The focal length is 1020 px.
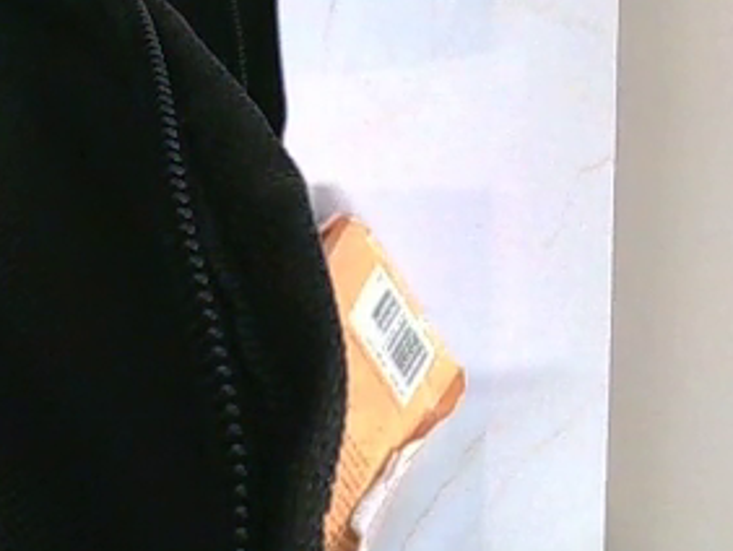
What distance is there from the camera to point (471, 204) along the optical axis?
0.56 meters

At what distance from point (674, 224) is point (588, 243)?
10.8 centimetres

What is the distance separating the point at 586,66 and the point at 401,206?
244 mm

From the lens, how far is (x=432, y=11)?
1.696 ft

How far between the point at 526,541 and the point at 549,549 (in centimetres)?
3.7

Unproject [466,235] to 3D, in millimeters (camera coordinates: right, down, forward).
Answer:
(51, -21, 551)

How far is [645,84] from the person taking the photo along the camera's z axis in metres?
0.78

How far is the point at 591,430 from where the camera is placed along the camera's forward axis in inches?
27.78

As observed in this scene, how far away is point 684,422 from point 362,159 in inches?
16.03

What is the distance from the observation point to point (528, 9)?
60.9 cm

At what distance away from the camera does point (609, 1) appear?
0.71 meters

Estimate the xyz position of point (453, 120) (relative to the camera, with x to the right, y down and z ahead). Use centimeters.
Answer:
(4.4, -7.9, 53.7)

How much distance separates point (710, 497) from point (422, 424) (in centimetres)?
37.8

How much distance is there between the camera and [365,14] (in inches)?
18.39

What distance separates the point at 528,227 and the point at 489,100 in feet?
0.28

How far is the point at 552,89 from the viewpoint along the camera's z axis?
63.9 cm

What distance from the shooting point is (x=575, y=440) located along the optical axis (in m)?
0.68

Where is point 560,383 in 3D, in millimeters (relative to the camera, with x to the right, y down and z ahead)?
(119, 68, 658)
